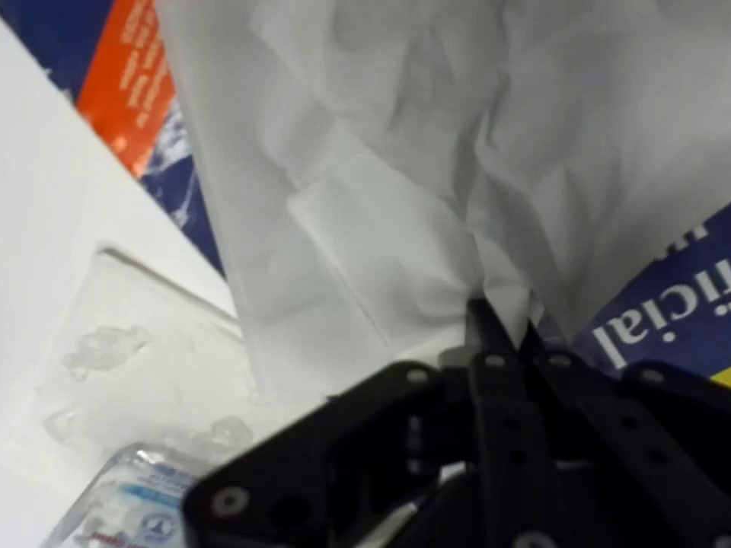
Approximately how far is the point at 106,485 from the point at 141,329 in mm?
64

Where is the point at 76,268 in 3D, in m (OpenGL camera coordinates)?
(-0.113, 0.002, -0.225)

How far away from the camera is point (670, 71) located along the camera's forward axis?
13.8cm

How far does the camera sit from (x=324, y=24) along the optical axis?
14.5 centimetres

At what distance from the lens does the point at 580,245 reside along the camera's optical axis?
0.149 metres

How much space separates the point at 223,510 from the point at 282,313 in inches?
3.77

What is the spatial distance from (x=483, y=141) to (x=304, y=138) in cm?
4.9

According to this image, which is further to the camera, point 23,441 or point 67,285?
point 23,441

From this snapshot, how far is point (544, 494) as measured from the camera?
0.252 feet

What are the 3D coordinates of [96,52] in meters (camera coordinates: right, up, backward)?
(-0.071, 0.059, -0.152)

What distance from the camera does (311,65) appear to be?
5.84 inches

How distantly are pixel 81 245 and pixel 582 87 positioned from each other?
7.37 inches

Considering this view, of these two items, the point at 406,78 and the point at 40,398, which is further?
the point at 40,398

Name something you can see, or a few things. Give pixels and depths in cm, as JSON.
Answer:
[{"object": "book", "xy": [730, 296], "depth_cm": 16.1}, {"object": "tissue", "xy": [387, 152], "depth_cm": 15.2}, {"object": "napkin", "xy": [127, 374], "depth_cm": 24.0}]

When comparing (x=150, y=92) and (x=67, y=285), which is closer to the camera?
(x=150, y=92)

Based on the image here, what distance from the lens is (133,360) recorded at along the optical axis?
23.8 cm

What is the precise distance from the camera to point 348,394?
0.114 meters

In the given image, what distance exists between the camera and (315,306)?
174 millimetres
